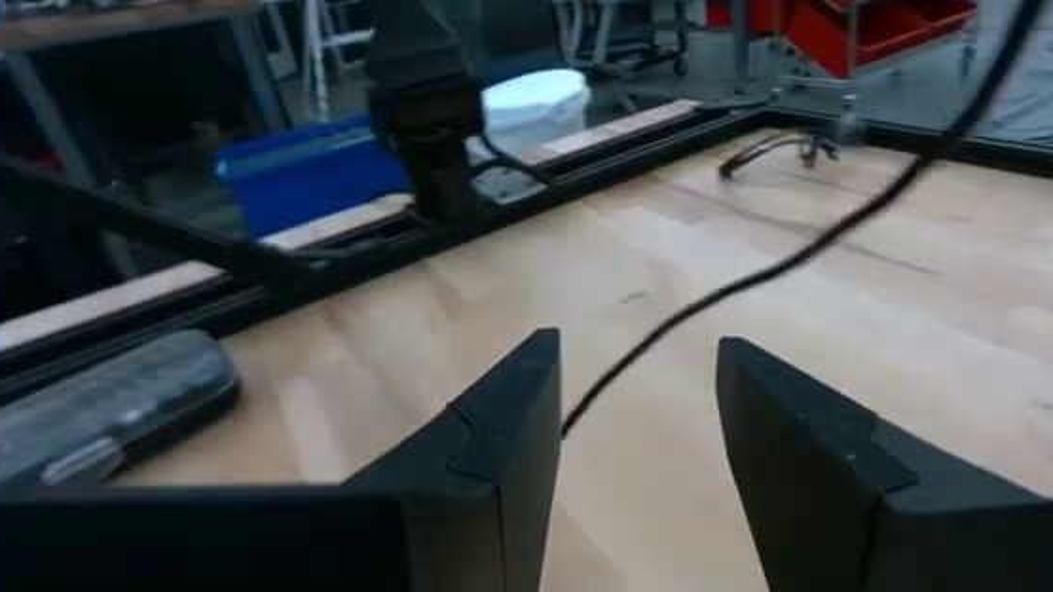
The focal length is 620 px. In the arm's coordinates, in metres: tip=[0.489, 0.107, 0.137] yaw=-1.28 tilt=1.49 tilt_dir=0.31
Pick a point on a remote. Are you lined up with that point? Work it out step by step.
Remote: pixel (65, 437)
Where the gripper would land if it went straight down: below the picture
Gap right in the picture: about -0.296 m
Gap up in the picture: about 0.144 m
Picture right, in the arm's axes = (cos(yaw), sin(yaw)) = (cos(-1.28), sin(-1.28)) = (0.287, -0.958)
Picture up, in the arm's axes = (-sin(yaw), cos(yaw)) = (0.958, 0.287)
Move = gap right * picture right + gap up * picture up = -0.296 * (0.287, -0.958) + 0.144 * (0.958, 0.287) = (0.053, 0.325) m
New position = tip + move = (0.489, 0.107) + (0.053, 0.325) = (0.542, 0.432) m
Length of the move = sqrt(0.053^2 + 0.325^2) = 0.329 m
Lined up (within 0.02 m)? 0.329 >= 0.02, so no
